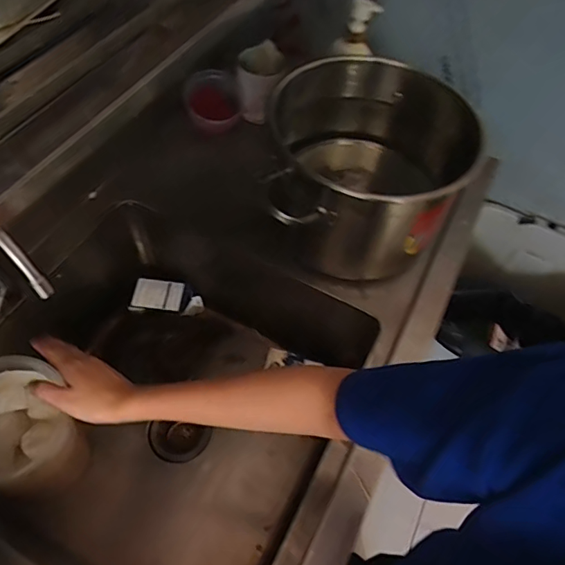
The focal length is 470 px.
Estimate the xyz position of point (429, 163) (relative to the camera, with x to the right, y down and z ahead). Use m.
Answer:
(0.247, -0.199, 0.791)

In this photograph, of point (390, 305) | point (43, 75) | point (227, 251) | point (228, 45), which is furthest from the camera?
point (228, 45)

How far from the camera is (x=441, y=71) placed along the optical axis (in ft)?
3.39

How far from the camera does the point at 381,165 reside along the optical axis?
32.16 inches

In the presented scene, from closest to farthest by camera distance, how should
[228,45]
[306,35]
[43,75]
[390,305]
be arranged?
[43,75]
[390,305]
[306,35]
[228,45]

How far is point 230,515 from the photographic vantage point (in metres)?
0.84

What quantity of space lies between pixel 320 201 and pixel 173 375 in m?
0.48

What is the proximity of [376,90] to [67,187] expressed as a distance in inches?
21.70

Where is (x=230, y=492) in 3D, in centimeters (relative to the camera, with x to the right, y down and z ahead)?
(-9.3, 38.1, 85.4)

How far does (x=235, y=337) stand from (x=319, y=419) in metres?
0.54

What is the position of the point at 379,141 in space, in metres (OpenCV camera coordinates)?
(0.167, -0.242, 0.809)

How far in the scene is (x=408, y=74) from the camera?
73.6 cm

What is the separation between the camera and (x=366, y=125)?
2.624 ft

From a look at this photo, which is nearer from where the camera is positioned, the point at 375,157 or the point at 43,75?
the point at 43,75

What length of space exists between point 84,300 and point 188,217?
0.24 m

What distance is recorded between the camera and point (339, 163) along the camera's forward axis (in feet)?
2.73

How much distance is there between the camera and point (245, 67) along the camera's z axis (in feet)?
3.01

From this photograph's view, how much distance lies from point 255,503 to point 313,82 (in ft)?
2.35

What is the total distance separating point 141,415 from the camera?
48.9cm

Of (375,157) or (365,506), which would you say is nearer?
(365,506)

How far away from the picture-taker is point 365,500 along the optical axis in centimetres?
58.8

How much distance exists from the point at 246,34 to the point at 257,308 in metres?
0.67

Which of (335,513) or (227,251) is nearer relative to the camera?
(335,513)
